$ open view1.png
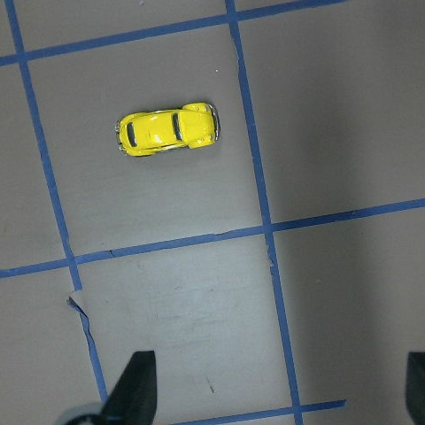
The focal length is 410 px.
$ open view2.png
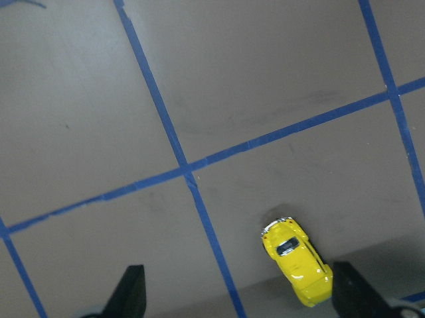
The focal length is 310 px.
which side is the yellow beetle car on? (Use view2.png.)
Right
